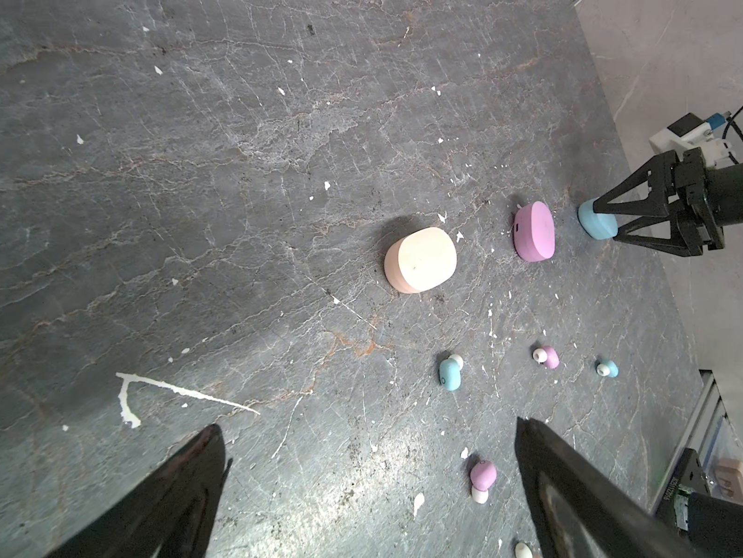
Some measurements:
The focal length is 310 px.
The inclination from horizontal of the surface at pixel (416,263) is 4°.
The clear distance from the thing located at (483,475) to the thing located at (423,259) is 13.4 centimeters.
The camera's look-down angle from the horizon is 58°.
